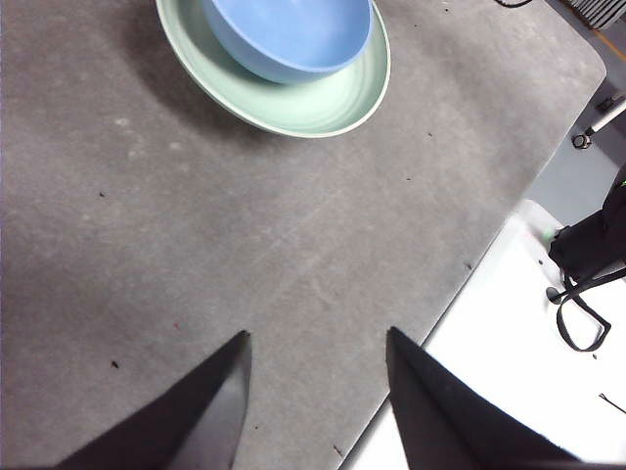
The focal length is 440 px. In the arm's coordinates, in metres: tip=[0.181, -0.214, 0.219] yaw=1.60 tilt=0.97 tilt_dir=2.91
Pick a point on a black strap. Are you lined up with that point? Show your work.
Black strap: pixel (577, 314)
Where the gripper would land if lowered vertically: (214, 443)
Error right in the image ≈ 0.359 m
Error up in the image ≈ 0.138 m
Image right, in the arm's axes = (cos(yaw), sin(yaw)) = (cos(1.60), sin(1.60)) = (-0.029, 1.000)
Image up, in the arm's axes = (-sin(yaw), cos(yaw)) = (-1.000, -0.029)
Move = error right * image right + error up * image up = 0.359 * (-0.029, 1.000) + 0.138 * (-1.000, -0.029) = (-0.148, 0.355) m
New position = tip + move = (0.181, -0.214) + (-0.148, 0.355) = (0.033, 0.141) m
Distance to move = sqrt((-0.148)^2 + 0.355^2) = 0.385 m
Lined up (within 0.02 m)? 0.385 >= 0.02, so no
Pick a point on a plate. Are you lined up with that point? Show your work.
Plate: pixel (322, 97)
Where the gripper would land if lowered vertically: (214, 443)
Error right in the image ≈ 0.059 m
Error up in the image ≈ 0.296 m
Image right, in the arm's axes = (cos(yaw), sin(yaw)) = (cos(1.60), sin(1.60)) = (-0.029, 1.000)
Image up, in the arm's axes = (-sin(yaw), cos(yaw)) = (-1.000, -0.029)
Move = error right * image right + error up * image up = 0.059 * (-0.029, 1.000) + 0.296 * (-1.000, -0.029) = (-0.298, 0.050) m
New position = tip + move = (0.181, -0.214) + (-0.298, 0.050) = (-0.117, -0.164) m
Distance to move = sqrt((-0.298)^2 + 0.050^2) = 0.302 m
Lined up (within 0.02 m)? 0.302 >= 0.02, so no
